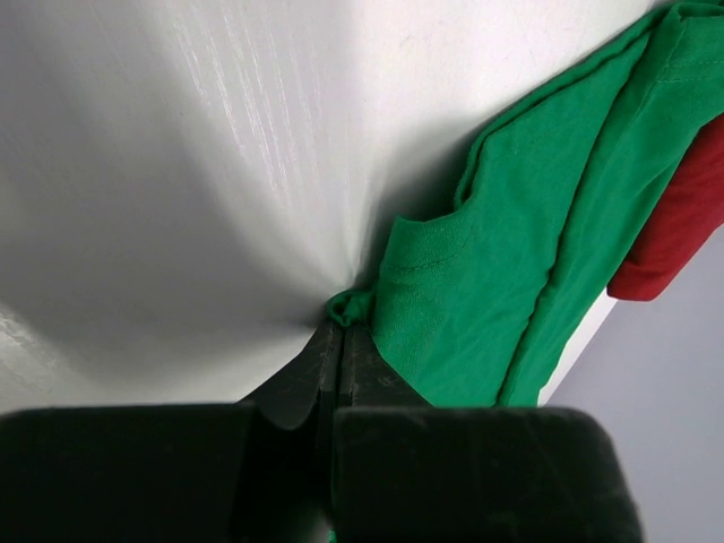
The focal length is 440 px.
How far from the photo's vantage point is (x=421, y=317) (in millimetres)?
160

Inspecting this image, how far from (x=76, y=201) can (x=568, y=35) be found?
142 millimetres

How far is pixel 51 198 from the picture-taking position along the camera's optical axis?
0.241 feet

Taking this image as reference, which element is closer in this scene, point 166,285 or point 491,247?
point 166,285

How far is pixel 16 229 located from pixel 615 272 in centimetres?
38.0

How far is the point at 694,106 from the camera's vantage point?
0.574ft

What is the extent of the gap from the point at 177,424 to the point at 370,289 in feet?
0.408

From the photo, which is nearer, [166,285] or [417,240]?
[166,285]

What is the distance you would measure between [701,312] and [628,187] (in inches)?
15.94

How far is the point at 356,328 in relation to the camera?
13.1cm

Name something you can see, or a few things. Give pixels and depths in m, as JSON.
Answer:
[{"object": "dark red shirt", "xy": [678, 215], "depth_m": 0.289}]

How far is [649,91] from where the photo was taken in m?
0.162

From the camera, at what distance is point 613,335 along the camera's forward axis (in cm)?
65.2

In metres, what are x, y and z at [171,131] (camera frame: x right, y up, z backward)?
(-0.035, 0.026, -0.079)

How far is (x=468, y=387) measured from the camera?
0.311m

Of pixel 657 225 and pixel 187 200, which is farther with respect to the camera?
pixel 657 225

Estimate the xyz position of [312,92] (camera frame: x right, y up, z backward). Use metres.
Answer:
(-0.011, 0.039, -0.092)

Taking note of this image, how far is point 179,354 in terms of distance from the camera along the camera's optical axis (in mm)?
117
